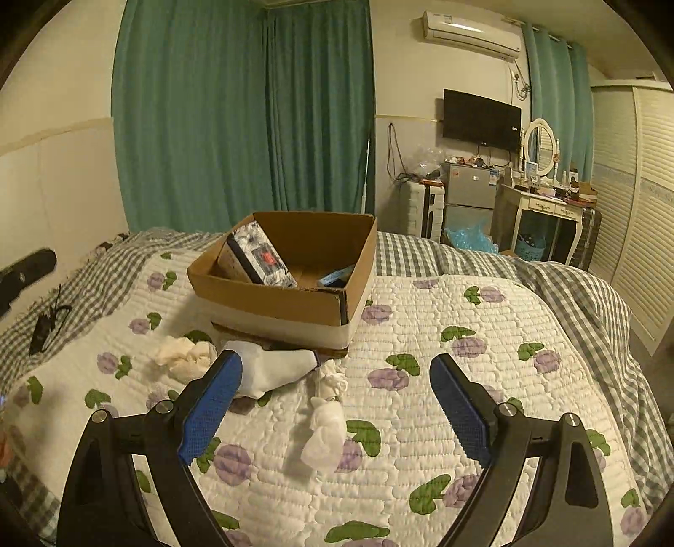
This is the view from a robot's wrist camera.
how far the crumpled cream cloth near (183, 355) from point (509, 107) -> Approx. 2.525 m.
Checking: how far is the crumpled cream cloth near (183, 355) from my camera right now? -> Approx. 0.279 m.
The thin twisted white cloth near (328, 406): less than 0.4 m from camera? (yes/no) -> Yes.
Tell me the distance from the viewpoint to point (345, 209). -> Approx. 2.252 m.
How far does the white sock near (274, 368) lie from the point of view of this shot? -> Approx. 0.259 m.
